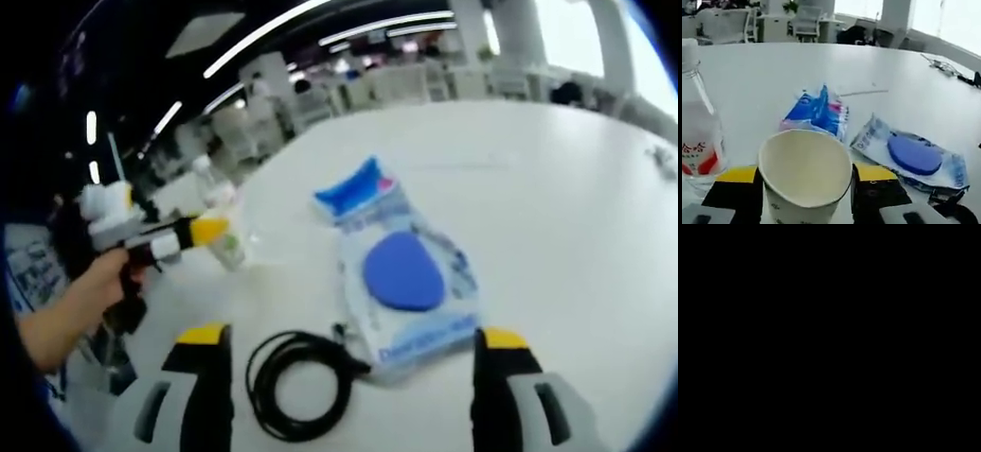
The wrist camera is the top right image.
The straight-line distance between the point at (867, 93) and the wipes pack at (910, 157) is 0.25 m.
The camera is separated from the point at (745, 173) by 0.09 m.
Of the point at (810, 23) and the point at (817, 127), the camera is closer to the point at (817, 127).
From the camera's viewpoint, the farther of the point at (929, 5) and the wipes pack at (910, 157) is the point at (929, 5).
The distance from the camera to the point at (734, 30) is 1.72 m.
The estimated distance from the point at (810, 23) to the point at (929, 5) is 2.10 m.
